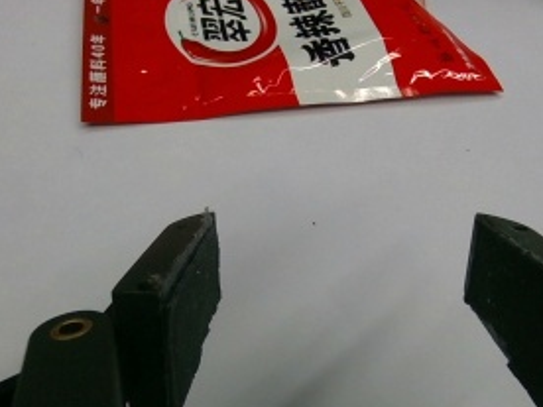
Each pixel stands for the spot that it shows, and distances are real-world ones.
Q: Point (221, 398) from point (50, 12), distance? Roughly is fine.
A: approx. 24 centimeters
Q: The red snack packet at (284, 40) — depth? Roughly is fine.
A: approx. 25 centimeters
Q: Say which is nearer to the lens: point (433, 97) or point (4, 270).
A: point (4, 270)
